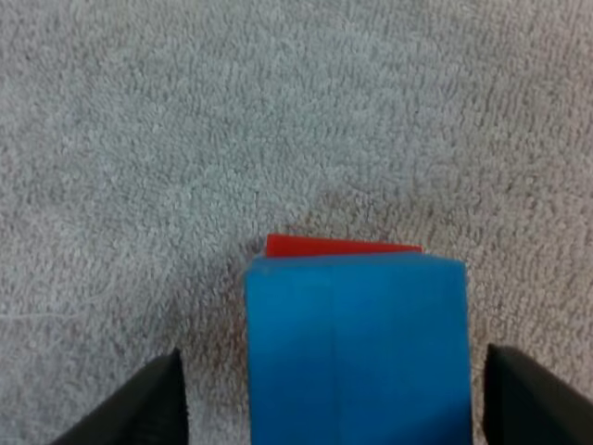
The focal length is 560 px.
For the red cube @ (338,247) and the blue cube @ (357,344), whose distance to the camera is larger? the red cube
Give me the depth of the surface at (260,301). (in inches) about 3.9 in
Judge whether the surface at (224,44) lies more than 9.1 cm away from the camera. yes
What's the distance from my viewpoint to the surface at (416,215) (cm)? about 18.0 cm
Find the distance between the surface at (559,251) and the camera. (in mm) about 182 mm
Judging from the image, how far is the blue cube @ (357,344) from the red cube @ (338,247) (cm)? about 3.9 cm
